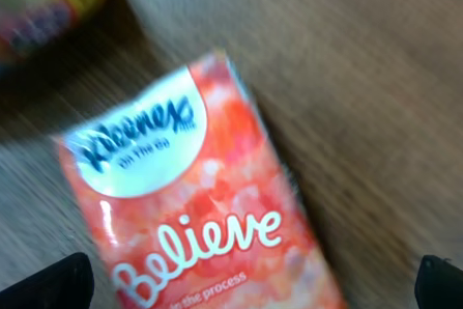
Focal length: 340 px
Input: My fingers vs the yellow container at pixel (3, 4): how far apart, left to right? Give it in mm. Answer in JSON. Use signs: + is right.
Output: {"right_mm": -62}
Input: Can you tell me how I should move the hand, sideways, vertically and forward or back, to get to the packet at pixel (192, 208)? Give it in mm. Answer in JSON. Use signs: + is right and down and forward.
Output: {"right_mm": -14, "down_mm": -25, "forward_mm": -6}
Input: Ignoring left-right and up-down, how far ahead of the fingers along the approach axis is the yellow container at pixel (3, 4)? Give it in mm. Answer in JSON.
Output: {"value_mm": 18}
